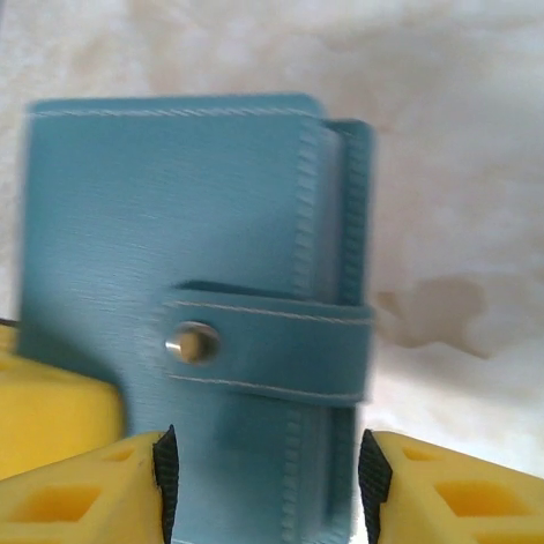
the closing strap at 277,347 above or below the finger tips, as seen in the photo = above
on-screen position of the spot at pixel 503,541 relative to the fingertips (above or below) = below
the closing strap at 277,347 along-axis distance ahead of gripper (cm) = 1
